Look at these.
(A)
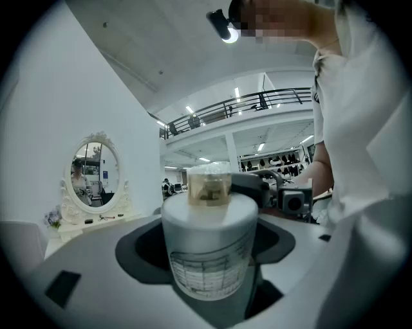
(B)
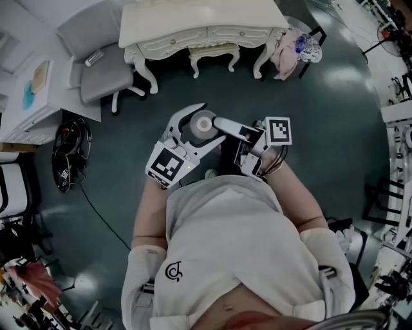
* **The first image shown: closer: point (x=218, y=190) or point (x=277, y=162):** point (x=218, y=190)
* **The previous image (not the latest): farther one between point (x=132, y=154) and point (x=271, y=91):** point (x=271, y=91)
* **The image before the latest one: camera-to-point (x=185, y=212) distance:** 7.4 cm
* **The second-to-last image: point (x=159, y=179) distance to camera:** 126.5 cm
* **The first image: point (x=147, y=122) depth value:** 117.6 cm
